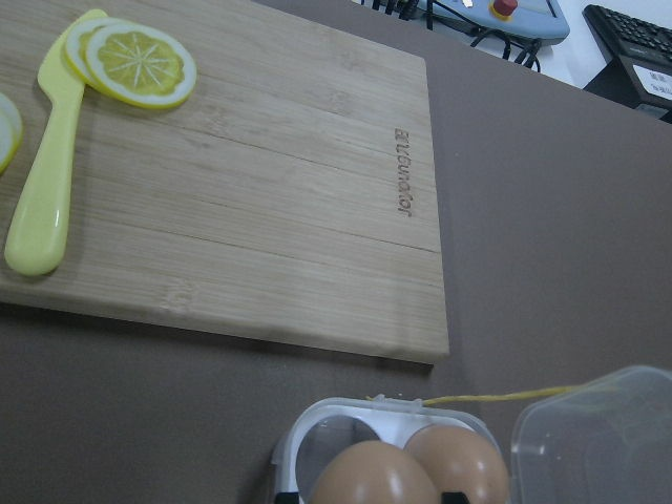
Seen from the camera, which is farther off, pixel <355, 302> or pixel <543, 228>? Pixel <543, 228> is the farther one.
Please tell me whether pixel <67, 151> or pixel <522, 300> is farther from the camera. That would be pixel <522, 300>.
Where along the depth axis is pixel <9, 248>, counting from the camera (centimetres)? I'd estimate 20.3 centimetres.
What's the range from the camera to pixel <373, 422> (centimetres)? The depth is 21.3 centimetres.
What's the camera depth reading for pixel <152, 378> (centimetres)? Maybe 22.1 centimetres.
